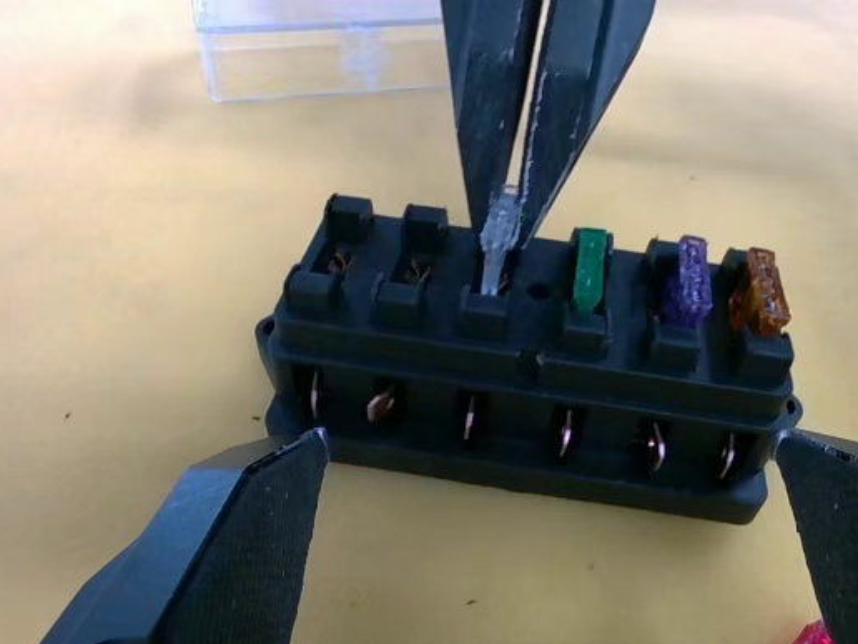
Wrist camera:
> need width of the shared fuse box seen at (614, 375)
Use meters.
I'd put it at 0.050 meters.
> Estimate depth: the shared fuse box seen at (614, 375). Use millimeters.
Roughly 113 millimeters from the viewpoint.
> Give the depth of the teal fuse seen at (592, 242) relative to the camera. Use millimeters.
The camera is 119 millimeters from the teal fuse seen at (592, 242).
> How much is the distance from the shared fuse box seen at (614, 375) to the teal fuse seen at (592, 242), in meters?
Just about 0.025 meters.
